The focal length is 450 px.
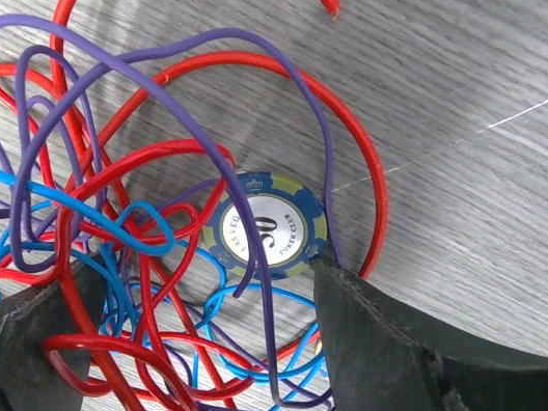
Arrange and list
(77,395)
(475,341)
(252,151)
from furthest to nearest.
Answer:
(252,151), (77,395), (475,341)

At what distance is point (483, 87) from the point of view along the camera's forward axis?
0.124 metres

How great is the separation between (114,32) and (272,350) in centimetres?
10.5

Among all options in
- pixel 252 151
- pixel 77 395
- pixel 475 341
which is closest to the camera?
pixel 475 341

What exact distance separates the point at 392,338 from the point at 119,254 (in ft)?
0.316

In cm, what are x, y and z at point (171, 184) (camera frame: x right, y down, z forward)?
(-3.3, -0.7, 14.3)

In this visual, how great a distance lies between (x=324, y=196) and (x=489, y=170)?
0.046 metres

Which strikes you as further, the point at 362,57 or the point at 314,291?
the point at 314,291

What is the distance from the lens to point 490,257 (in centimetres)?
14.9

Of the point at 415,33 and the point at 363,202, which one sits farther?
the point at 363,202

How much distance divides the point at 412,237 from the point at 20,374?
0.380 feet

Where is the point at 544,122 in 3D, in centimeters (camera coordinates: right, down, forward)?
(7.0, -2.2, 12.8)

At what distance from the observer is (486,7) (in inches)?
4.53

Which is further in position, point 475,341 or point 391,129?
point 391,129

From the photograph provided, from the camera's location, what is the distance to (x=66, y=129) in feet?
0.417

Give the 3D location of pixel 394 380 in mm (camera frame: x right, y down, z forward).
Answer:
(22, 33, 86)

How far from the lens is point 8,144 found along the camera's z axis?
0.140m

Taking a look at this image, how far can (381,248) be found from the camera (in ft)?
0.490

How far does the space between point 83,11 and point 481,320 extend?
159mm

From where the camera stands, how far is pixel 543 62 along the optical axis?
0.121 metres

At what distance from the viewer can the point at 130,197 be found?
0.146 meters

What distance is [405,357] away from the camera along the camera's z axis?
0.267ft

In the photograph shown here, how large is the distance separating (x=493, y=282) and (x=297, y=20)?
10.3cm
